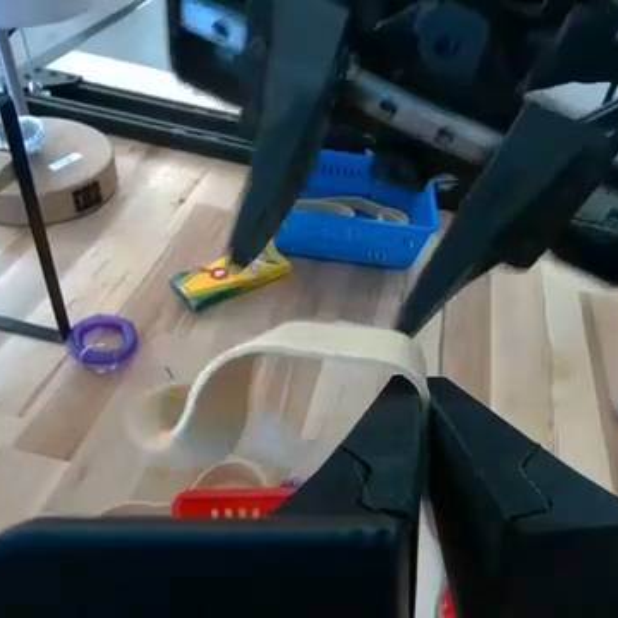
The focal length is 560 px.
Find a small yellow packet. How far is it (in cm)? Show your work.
Position in the image: (208, 284)
Edges: (179, 295), (280, 256)
Size in the image = sqrt((280 - 179)^2 + (295 - 256)^2) = 108 px
True size ≈ 9.4 cm
Distance from the camera = focal length * true size / size in the image = 560 * 9.4 / 108 = 48.7 cm
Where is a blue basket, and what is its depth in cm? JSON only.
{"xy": [318, 234], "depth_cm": 49.1}
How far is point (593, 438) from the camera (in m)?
0.416
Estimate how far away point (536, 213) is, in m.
0.160
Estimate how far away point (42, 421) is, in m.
0.357
